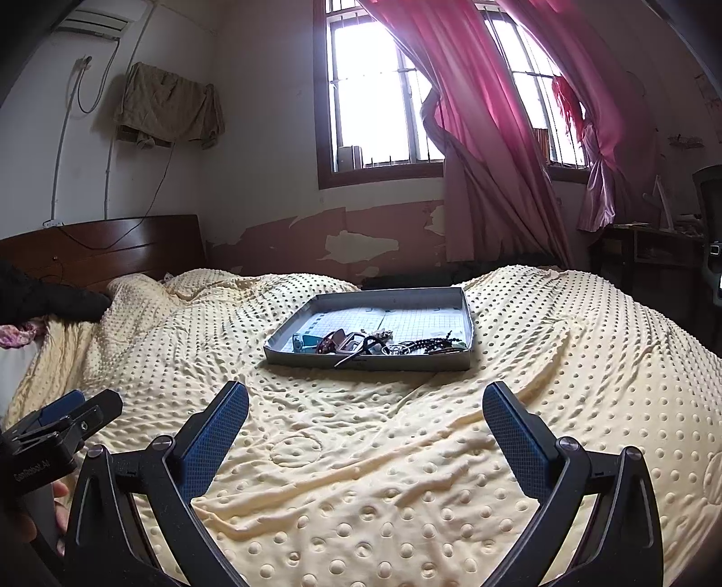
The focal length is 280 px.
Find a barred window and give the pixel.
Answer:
(375,90)

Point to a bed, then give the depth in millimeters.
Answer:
(406, 452), 225 millimeters

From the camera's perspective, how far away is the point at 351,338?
45.9 cm

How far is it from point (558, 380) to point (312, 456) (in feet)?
0.982

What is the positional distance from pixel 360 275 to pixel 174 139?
4.658 feet

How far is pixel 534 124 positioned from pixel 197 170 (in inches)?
82.66

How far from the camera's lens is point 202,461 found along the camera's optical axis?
0.069 meters

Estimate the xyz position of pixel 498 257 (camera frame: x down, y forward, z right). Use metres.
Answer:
(-0.222, 1.178, 0.638)

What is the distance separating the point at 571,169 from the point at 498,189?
49.4cm

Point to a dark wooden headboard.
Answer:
[104, 249]

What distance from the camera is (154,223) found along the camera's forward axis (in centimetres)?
117.9

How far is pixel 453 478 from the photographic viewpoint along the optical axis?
7.25 inches

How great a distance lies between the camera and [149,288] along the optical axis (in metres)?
0.775

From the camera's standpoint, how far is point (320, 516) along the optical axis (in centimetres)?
15.8

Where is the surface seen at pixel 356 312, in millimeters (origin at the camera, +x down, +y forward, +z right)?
(17, 603, -12)

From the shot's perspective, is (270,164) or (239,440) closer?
(239,440)

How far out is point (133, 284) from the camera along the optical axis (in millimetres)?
742

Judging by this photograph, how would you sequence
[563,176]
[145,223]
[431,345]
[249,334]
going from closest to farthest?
1. [431,345]
2. [249,334]
3. [563,176]
4. [145,223]

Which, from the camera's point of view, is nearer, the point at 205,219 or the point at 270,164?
the point at 270,164

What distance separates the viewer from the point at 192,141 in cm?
135.9
